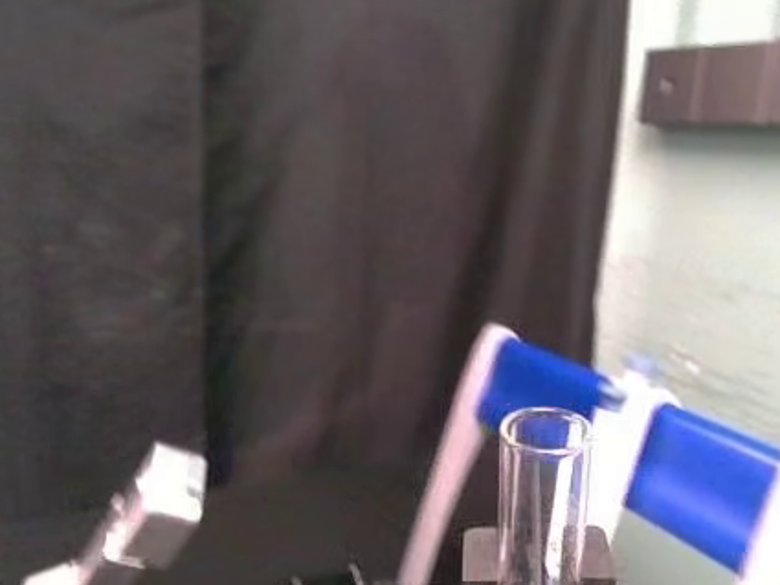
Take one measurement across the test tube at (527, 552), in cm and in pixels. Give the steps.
Actual size ~ 1.5 cm
Endpoints: (499, 552), (580, 554)
Apparent size = sqrt((580 - 499)**2 + (554 - 552)**2) = 81 px
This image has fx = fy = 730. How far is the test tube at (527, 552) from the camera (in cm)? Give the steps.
Depth = focal length * actual size / apparent size = 730 * 1.5 / 81 = 13.5 cm
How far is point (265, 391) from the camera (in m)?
0.858
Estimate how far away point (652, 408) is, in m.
0.437
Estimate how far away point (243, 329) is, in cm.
81.9
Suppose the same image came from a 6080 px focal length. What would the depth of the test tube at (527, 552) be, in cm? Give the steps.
Depth = focal length * actual size / apparent size = 6080 * 1.5 / 81 = 112.6 cm
